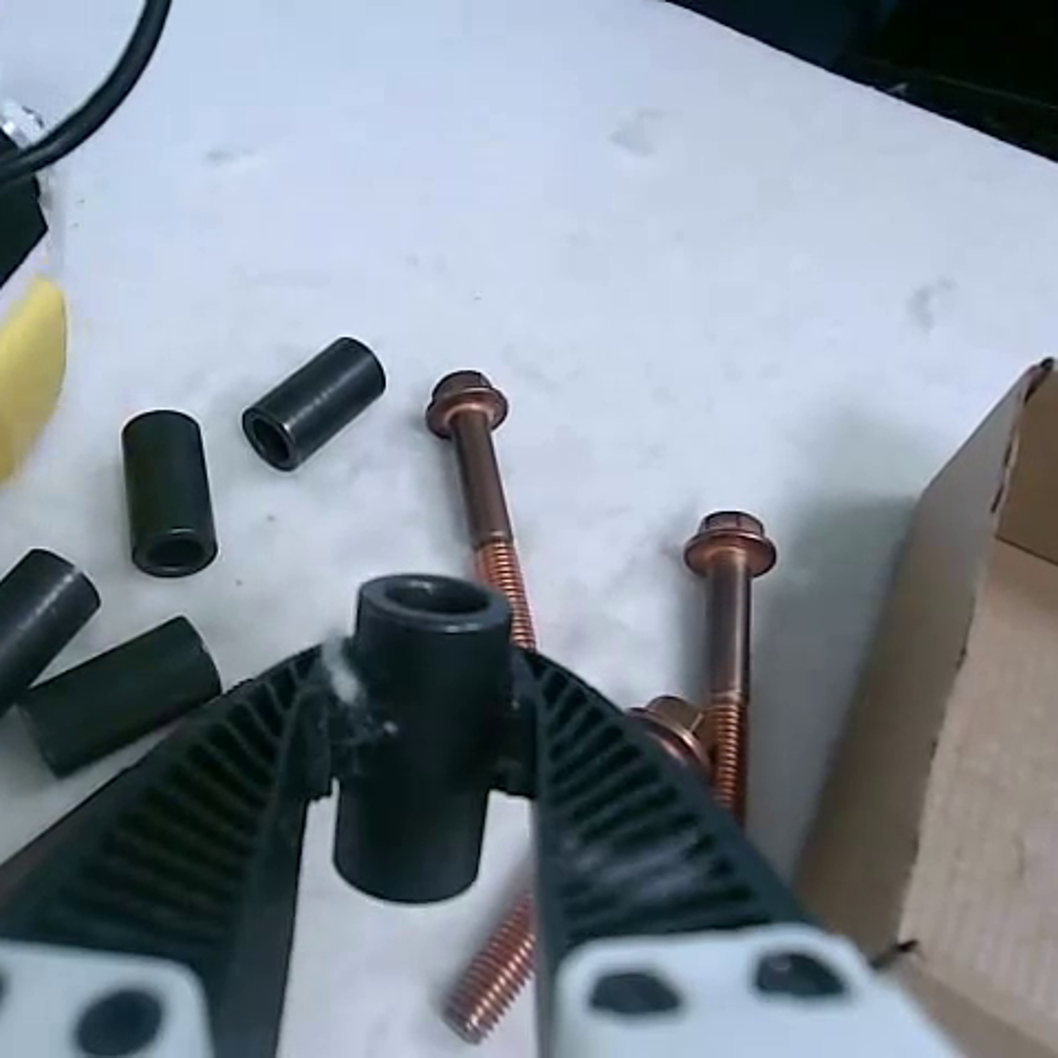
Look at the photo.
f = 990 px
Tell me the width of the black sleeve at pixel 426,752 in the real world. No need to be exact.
1 in
